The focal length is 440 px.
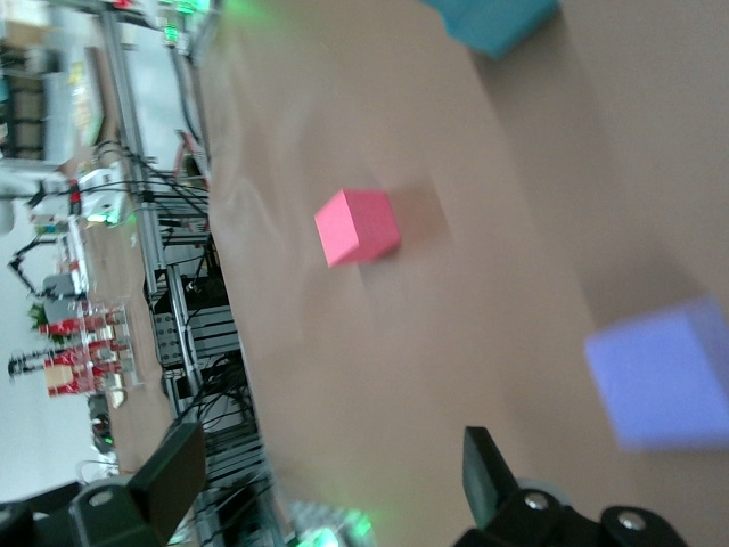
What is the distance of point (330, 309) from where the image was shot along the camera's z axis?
57.7 centimetres

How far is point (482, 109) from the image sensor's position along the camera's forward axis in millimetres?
378

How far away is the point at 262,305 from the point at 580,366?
51.6 cm

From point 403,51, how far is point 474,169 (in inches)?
5.95

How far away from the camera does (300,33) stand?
573mm

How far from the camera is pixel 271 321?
0.706 meters

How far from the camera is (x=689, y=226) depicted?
0.272 metres

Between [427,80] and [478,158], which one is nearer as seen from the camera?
[478,158]

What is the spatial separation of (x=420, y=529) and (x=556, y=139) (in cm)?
42.3

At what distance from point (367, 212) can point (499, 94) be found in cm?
16.4

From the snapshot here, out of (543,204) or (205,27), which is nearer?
(543,204)

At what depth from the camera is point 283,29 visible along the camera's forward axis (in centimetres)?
60.3

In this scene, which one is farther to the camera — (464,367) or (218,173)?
(218,173)

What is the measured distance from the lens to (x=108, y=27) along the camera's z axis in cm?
87.2

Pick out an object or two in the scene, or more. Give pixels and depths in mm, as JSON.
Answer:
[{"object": "pink cube", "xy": [358, 226], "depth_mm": 435}]

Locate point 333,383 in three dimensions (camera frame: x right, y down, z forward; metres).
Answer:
(-0.046, 0.144, 0.589)

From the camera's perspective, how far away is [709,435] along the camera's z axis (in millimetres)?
229

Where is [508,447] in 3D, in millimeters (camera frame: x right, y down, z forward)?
(125, 153, 389)
